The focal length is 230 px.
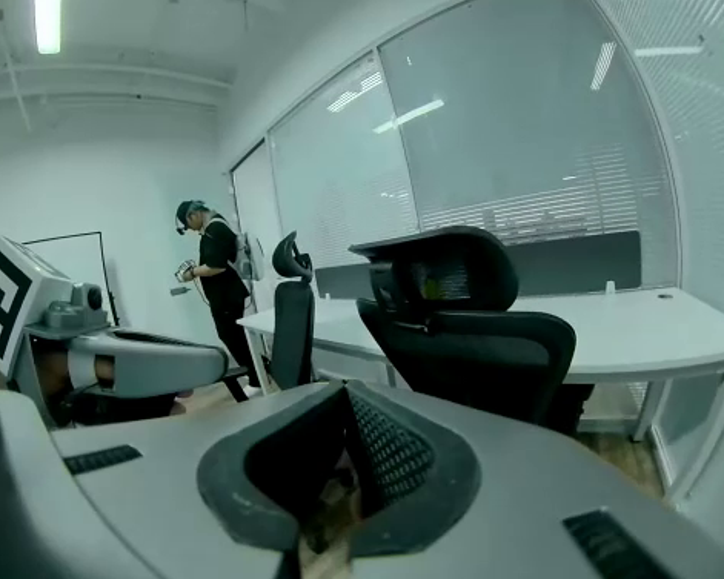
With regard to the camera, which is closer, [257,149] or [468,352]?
[468,352]

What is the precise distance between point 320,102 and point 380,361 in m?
1.938

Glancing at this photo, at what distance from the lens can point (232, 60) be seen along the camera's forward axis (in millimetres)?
1872

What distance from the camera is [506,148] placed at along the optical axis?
964 millimetres

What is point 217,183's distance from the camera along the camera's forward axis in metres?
2.604

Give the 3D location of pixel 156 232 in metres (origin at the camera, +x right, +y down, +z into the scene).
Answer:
(-2.432, -0.625, 2.101)

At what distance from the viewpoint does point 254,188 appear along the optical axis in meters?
2.338

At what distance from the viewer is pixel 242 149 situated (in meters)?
2.270

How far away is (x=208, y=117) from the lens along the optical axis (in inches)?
94.08

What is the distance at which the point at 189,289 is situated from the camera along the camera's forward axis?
94.35 inches

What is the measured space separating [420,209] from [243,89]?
108.78 inches

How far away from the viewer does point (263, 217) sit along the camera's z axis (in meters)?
2.342

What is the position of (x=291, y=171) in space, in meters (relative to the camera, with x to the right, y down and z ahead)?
(-0.639, -1.076, 1.886)

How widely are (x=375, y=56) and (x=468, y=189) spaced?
1.153m

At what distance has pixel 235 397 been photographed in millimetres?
1019

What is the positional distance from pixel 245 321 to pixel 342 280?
81.5 centimetres

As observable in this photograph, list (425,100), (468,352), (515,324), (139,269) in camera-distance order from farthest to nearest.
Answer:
(139,269), (425,100), (468,352), (515,324)

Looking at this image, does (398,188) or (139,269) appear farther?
(139,269)

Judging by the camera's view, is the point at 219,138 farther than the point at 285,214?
Yes

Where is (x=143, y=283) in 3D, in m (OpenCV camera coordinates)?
(-2.487, -0.010, 2.027)

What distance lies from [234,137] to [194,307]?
2239 millimetres

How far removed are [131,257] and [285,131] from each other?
2.238m

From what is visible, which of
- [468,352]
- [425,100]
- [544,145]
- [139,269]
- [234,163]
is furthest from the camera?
[234,163]
